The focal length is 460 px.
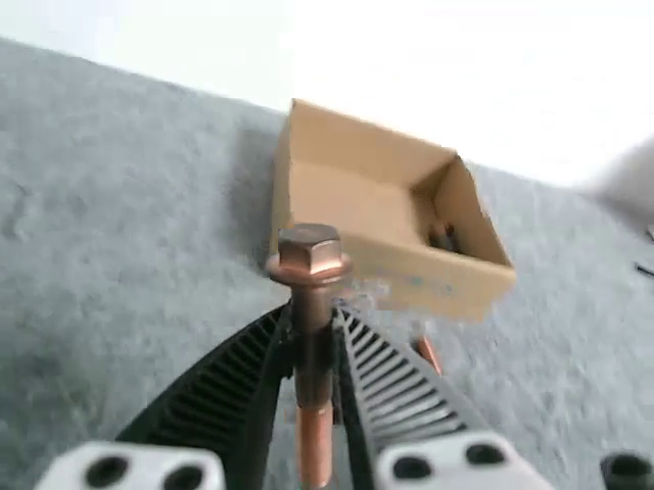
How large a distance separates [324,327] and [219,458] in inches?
1.68

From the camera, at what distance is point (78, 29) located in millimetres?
388

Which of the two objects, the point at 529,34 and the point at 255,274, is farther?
the point at 529,34

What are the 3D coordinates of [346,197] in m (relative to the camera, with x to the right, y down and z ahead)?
(0.015, -0.039, 0.382)

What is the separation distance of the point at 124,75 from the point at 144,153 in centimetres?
11.9

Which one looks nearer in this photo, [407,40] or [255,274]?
[255,274]

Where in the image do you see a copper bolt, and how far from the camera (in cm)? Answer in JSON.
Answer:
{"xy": [310, 258], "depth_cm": 9.8}

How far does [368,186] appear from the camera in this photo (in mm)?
407

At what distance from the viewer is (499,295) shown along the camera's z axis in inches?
12.01

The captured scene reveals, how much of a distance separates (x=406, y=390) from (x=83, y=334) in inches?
7.46

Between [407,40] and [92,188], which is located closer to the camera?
[92,188]

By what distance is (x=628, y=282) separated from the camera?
1.433 feet

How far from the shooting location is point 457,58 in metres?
0.444

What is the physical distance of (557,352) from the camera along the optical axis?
330 mm

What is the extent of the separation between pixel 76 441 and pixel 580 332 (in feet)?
1.123

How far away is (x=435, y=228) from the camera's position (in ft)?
1.211

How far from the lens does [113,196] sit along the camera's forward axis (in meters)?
0.299

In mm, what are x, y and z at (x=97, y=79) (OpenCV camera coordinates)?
(-197, -142, 395)
